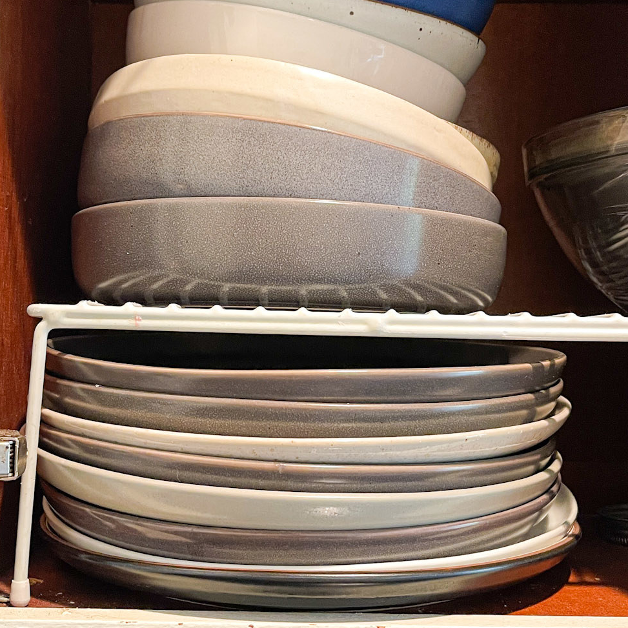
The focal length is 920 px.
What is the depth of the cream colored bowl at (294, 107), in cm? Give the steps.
Endpoints: (96, 96), (484, 160)
Physical span ≈ 29.4 cm
Span in pixels = √((484 − 96)² + (160 − 96)²) = 393 px
Depth = focal length × physical span ÷ span in pixels = 920 × 29.4 ÷ 393 = 68.8 cm
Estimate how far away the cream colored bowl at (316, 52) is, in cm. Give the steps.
Endpoints: (129, 26), (464, 86)
Physical span ≈ 27.6 cm
Span in pixels = √((464 − 129)² + (86 − 26)²) = 340 px
Depth = focal length × physical span ÷ span in pixels = 920 × 27.6 ÷ 340 = 74.7 cm
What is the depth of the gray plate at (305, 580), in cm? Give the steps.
Endpoints: (48, 543), (572, 550)
Physical span ≈ 35.6 cm
Span in pixels = √((572 − 48)² + (550 − 543)²) = 524 px
Depth = focal length × physical span ÷ span in pixels = 920 × 35.6 ÷ 524 = 62.5 cm
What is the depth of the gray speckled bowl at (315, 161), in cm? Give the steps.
Endpoints: (78, 177), (490, 190)
Physical span ≈ 30.4 cm
Span in pixels = √((490 − 78)² + (190 − 177)²) = 412 px
Depth = focal length × physical span ÷ span in pixels = 920 × 30.4 ÷ 412 = 67.9 cm
